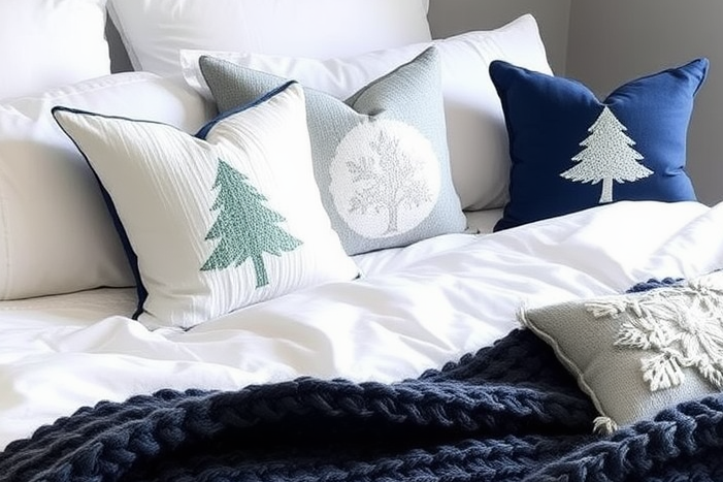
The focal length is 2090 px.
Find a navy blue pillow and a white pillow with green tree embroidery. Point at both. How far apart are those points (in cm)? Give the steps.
Navy blue pillow: at (595, 140), depth: about 396.5 cm
White pillow with green tree embroidery: at (215, 206), depth: about 347.5 cm
Gap in the image plane: about 70.6 cm
Depth gap = 396.5 - 347.5 = 49.0 cm
Distance = sqrt(gap in the image plane^2 + depth gap^2) = sqrt(70.6^2 + 49.0^2) = 85.9 cm
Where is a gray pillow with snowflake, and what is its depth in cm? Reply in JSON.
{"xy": [663, 345], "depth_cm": 300.8}
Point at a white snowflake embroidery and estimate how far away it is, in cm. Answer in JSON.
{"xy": [690, 334], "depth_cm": 303.7}
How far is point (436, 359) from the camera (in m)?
3.16
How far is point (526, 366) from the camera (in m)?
3.10
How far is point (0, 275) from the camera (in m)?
3.52
